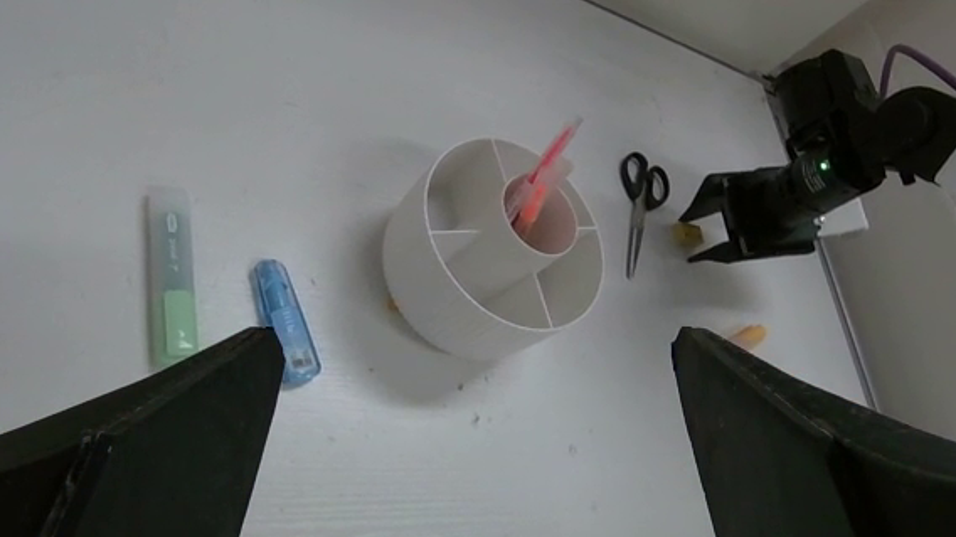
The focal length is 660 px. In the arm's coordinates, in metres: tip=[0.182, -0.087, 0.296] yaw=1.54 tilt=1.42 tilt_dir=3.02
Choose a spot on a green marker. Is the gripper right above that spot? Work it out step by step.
Green marker: at (174, 334)
Going straight down, the gripper lands at: (221, 512)
Gap right in the picture ≈ -0.047 m
Gap up in the picture ≈ 0.093 m
Picture right, in the arm's axes = (cos(yaw), sin(yaw)) = (cos(1.54), sin(1.54)) = (0.031, 1.000)
Picture up, in the arm's axes = (-sin(yaw), cos(yaw)) = (-1.000, 0.031)
Move = gap right × picture right + gap up × picture up = -0.047 × (0.031, 1.000) + 0.093 × (-1.000, 0.031) = (-0.094, -0.044) m
Target = tip + move = (0.182, -0.087) + (-0.094, -0.044) = (0.088, -0.131) m
Distance to move = √((-0.094)² + (-0.044)²) = 0.104 m
Lined up (within 0.02 m)? 0.104 ≥ 0.02, so no
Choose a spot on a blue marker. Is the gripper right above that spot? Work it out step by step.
Blue marker: at (280, 308)
Going straight down, the gripper lands at: (221, 512)
Gap right in the picture ≈ 0.010 m
Gap up in the picture ≈ 0.123 m
Picture right, in the arm's axes = (cos(yaw), sin(yaw)) = (cos(1.54), sin(1.54)) = (0.031, 1.000)
Picture up, in the arm's axes = (-sin(yaw), cos(yaw)) = (-1.000, 0.031)
Move = gap right × picture right + gap up × picture up = 0.010 × (0.031, 1.000) + 0.123 × (-1.000, 0.031) = (-0.123, 0.014) m
Target = tip + move = (0.182, -0.087) + (-0.123, 0.014) = (0.059, -0.073) m
Distance to move = √((-0.123)² + 0.014²) = 0.124 m
Lined up (within 0.02 m)? 0.124 ≥ 0.02, so no
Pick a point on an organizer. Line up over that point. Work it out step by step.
Organizer: at (525, 288)
Going straight down, the gripper lands at: (221, 512)
Gap right in the picture ≈ 0.155 m
Gap up in the picture ≈ 0.147 m
Picture right, in the arm's axes = (cos(yaw), sin(yaw)) = (cos(1.54), sin(1.54)) = (0.031, 1.000)
Picture up, in the arm's axes = (-sin(yaw), cos(yaw)) = (-1.000, 0.031)
Move = gap right × picture right + gap up × picture up = 0.155 × (0.031, 1.000) + 0.147 × (-1.000, 0.031) = (-0.142, 0.160) m
Target = tip + move = (0.182, -0.087) + (-0.142, 0.160) = (0.040, 0.073) m
Distance to move = √((-0.142)² + 0.160²) = 0.214 m
Lined up to begin with (within 0.02 m)? 0.214 ≥ 0.02, so no
